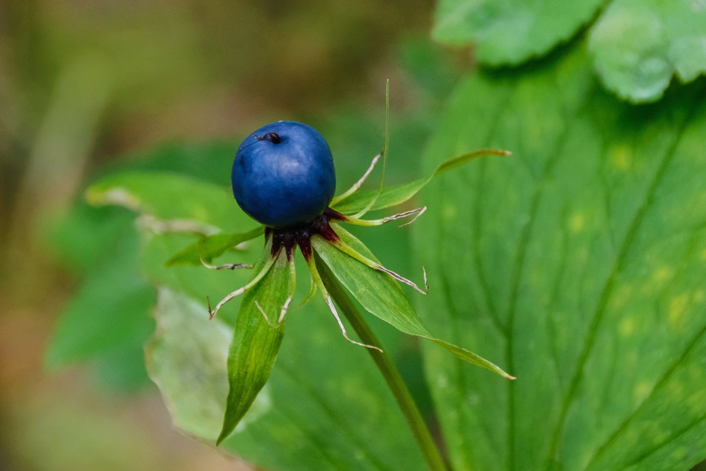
So how far away from us is the dark blue fruit located at column 283, row 174 in this picture, in mm? Roughly is fine.
107 mm

The spot at column 682, row 112 vs the narrow green sepal located at column 383, row 294: how much deeper into the scene is the first, in mm? Roughly is fine.
28 mm

Distance of the spot at column 584, row 198 from camera < 97 mm? Yes or no?
no

What's the depth of the spot at column 360, row 286 in this frame, in mm? Roughly is fine.
110 mm

Now find how far the narrow green sepal located at column 383, row 294 is from the dark blue fruit located at column 283, row 174. Answer in mm. Roughly is fine.
16 mm

How far does the spot at column 659, row 163 lie from the point of view of this shot, in mm? Roughly is fine.
137 mm

Measure how far the spot at column 584, row 198 and the spot at column 360, row 286 are from each other. Answer in mm. Roughly is fine.
47 mm

